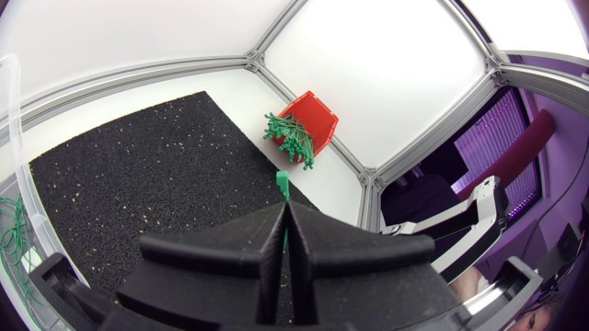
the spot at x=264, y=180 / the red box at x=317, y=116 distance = 34.0 cm
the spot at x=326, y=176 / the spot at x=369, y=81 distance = 39.2 cm
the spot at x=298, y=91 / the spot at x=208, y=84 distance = 38.4 cm
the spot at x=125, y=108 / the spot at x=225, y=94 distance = 31.0 cm
